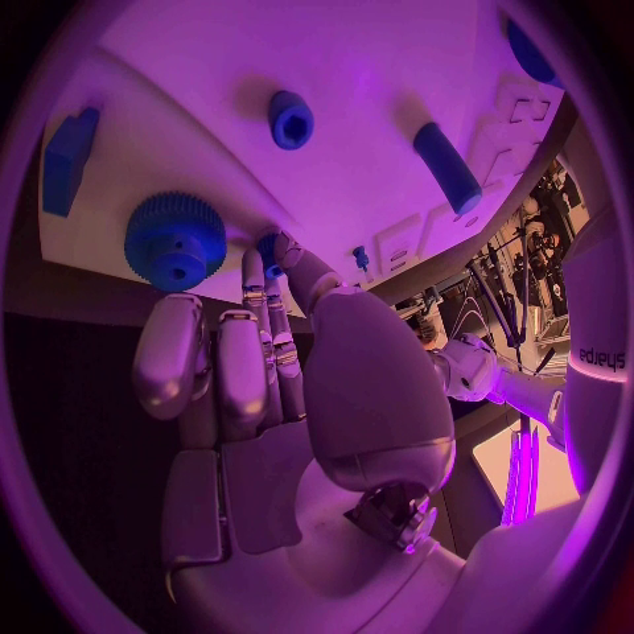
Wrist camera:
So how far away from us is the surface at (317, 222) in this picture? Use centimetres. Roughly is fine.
12 cm
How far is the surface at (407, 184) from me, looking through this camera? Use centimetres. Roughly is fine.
10 cm
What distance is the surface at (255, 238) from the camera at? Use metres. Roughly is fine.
0.12 m
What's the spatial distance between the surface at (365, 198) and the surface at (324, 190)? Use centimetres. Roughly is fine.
3 cm
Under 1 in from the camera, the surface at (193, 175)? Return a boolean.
False
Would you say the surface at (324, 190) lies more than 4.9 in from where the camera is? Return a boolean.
False
